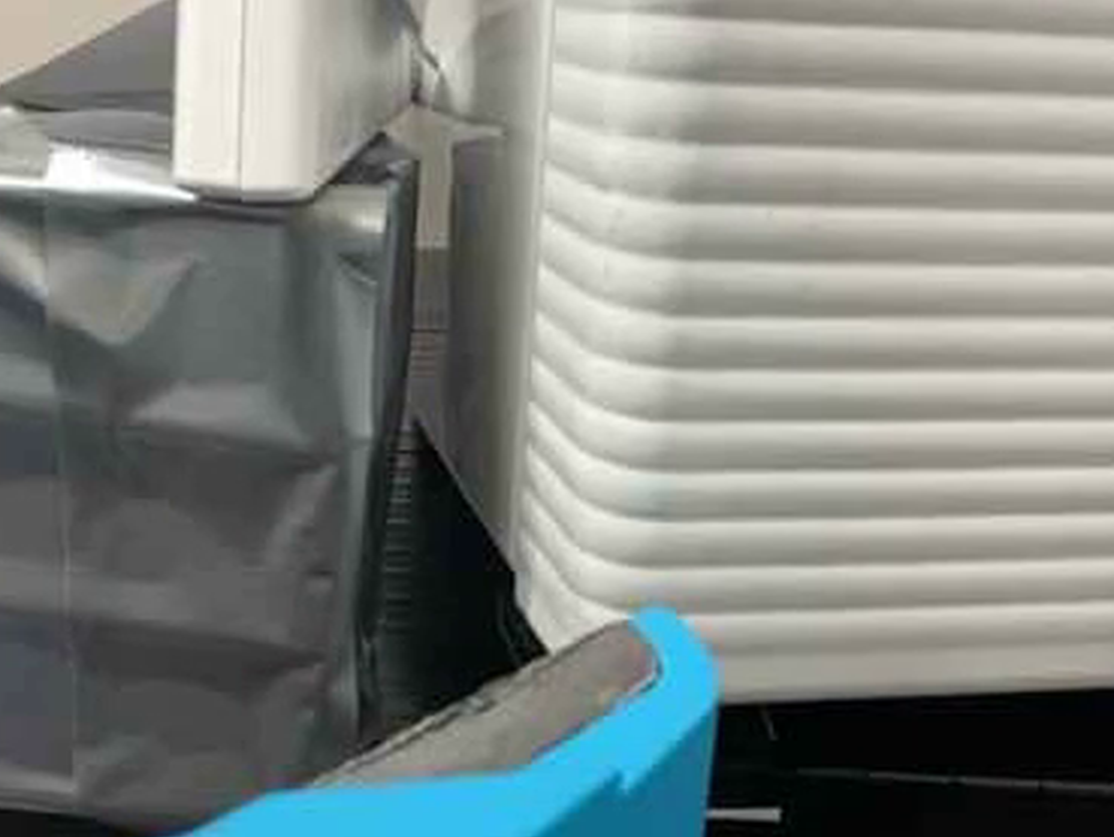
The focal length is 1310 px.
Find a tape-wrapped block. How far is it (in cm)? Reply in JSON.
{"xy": [107, 475], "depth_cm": 20.8}
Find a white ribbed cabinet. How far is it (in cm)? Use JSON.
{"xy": [997, 206], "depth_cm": 18.0}
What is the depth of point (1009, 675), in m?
0.20
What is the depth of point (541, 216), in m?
0.20
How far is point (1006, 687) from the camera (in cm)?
20.4
